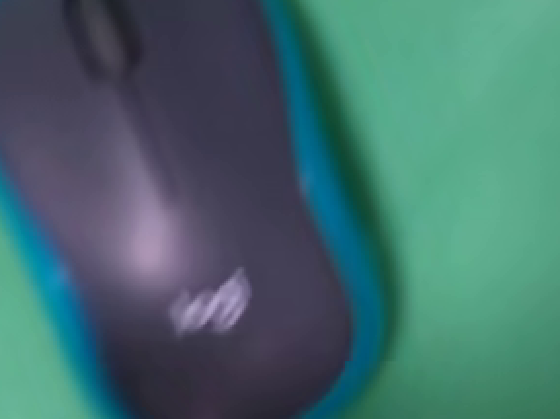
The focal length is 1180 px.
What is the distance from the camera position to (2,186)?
0.558 ft

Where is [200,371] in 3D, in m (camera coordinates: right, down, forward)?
(-0.011, 0.023, 0.168)

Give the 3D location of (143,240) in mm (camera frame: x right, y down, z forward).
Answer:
(-19, 4, 165)

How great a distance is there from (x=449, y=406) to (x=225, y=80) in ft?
0.216

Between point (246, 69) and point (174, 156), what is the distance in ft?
0.059

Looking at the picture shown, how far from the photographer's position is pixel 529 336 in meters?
0.196

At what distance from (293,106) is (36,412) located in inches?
2.46

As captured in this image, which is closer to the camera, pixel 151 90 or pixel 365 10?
pixel 151 90

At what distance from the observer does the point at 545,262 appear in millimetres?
198

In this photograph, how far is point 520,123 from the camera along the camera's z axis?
7.81 inches

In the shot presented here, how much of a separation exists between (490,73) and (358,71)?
0.073 ft

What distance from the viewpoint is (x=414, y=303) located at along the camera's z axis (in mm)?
194

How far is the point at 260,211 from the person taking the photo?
0.169 m

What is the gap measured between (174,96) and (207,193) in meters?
0.015

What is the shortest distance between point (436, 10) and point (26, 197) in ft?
0.247

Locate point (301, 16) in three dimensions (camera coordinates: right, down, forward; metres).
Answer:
(0.004, -0.032, 0.194)

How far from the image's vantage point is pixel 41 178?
168 mm

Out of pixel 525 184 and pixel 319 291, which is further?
pixel 525 184

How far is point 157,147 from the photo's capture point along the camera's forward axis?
0.167 m

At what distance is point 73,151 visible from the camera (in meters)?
0.167

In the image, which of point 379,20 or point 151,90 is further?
point 379,20
